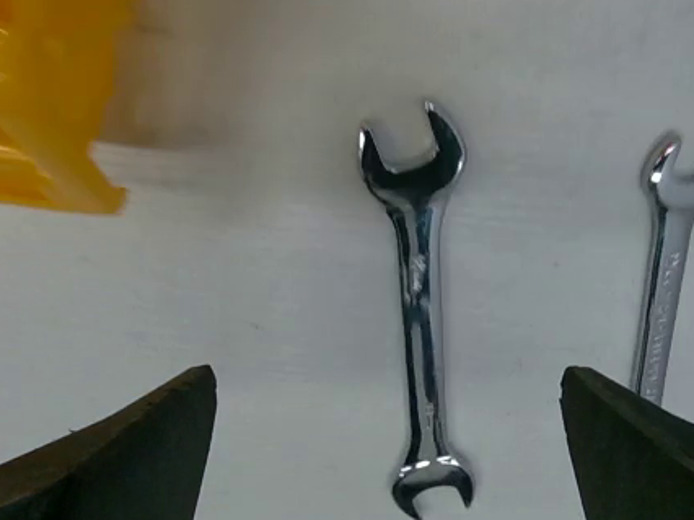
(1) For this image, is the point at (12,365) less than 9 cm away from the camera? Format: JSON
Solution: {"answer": false}
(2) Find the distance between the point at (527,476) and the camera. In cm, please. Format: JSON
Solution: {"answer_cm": 25.8}
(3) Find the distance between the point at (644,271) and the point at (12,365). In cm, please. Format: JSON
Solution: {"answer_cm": 22.2}
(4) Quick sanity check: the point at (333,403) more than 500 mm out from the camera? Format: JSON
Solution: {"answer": false}
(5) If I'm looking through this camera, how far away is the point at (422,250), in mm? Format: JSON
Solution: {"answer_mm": 210}
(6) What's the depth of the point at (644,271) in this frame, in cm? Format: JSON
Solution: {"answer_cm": 21.4}
